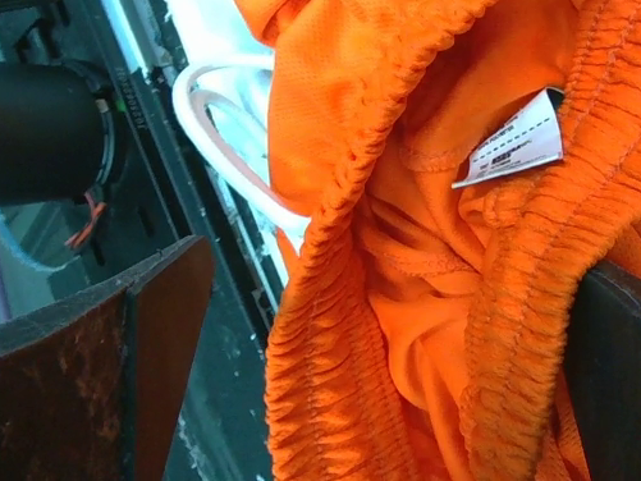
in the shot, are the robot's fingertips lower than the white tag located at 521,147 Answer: Yes
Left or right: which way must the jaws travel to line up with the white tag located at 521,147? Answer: Right
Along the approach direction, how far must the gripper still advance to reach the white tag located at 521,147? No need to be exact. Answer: ~7 mm
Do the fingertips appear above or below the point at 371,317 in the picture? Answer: Above
